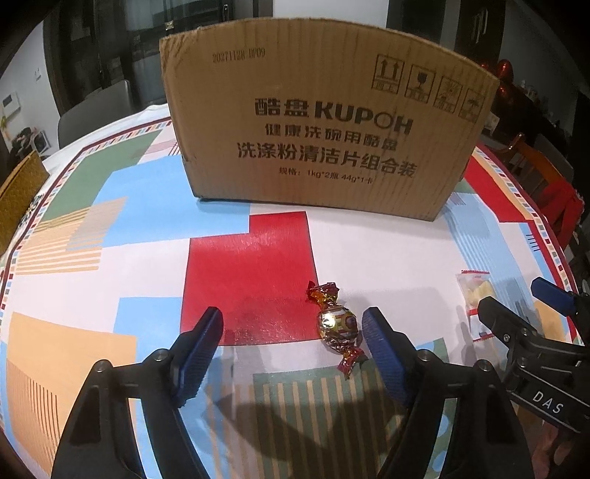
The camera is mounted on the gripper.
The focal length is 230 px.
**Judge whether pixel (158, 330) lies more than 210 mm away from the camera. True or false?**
False.

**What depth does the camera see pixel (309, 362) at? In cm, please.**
12.5 cm.

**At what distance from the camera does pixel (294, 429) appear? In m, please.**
0.100 m.

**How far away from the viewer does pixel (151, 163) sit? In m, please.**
0.251 m.

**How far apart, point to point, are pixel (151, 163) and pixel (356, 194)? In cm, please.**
26.7 cm.

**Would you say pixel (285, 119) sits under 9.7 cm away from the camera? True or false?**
False.

